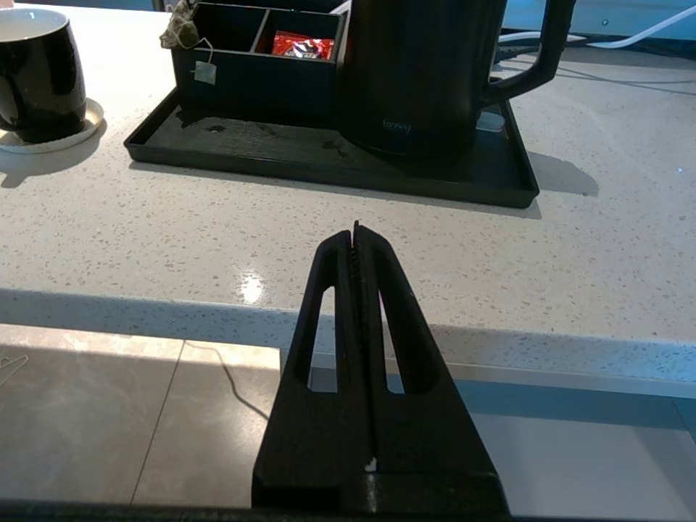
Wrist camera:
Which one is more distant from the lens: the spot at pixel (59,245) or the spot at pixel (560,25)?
Given the spot at pixel (59,245) and the spot at pixel (560,25), the farther one from the lens is the spot at pixel (560,25).

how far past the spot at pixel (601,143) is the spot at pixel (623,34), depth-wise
How much farther the spot at pixel (623,34) is than the spot at pixel (601,143) from the camera: 21.4 cm.

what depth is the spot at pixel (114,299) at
Along the camera's viewing axis, the spot at pixel (114,299) is 27.4 cm out.

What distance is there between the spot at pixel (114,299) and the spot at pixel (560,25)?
The estimated distance from the spot at pixel (560,25) to the spot at pixel (114,299) is 37.3 cm.

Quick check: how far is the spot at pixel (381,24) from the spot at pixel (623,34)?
As the crow flies, the spot at pixel (381,24) to the spot at pixel (623,34) is 50.7 cm.

